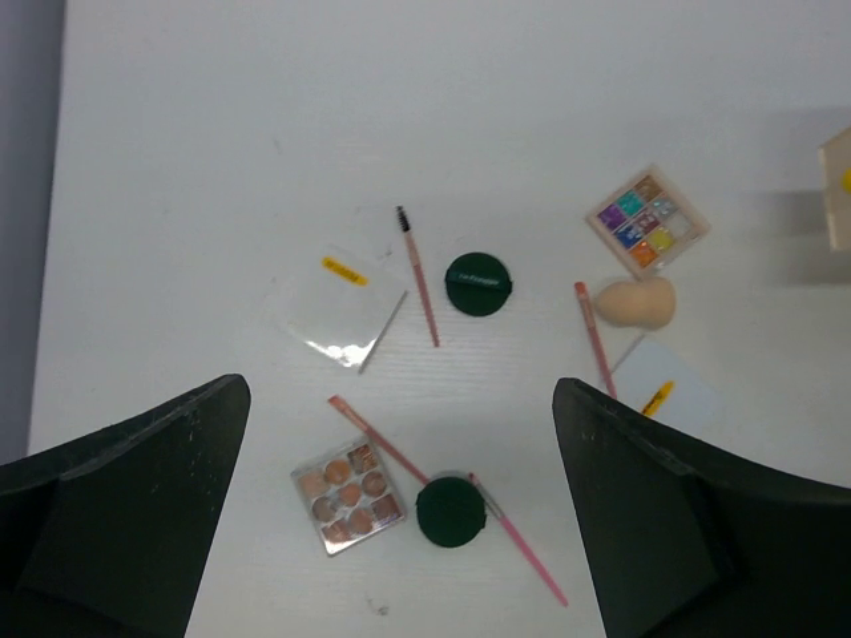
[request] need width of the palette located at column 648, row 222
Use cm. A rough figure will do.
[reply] Somewhere near 7 cm.
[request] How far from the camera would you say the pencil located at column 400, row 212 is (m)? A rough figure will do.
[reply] Its depth is about 0.42 m.
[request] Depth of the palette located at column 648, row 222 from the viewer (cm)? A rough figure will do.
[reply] 41 cm, roughly.
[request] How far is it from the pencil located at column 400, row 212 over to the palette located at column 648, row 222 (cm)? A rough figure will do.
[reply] Around 20 cm.
